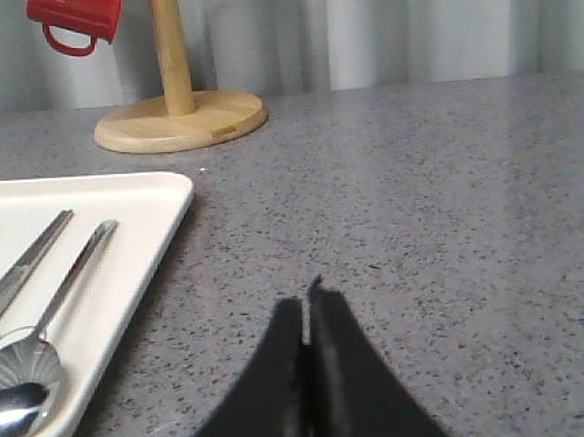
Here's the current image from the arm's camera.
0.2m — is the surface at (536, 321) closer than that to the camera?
No.
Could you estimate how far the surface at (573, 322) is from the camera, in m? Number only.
0.288
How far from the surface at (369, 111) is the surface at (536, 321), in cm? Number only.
32.9
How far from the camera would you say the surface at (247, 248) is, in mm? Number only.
374
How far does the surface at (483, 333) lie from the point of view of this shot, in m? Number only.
0.287
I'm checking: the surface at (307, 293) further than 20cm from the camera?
Yes.
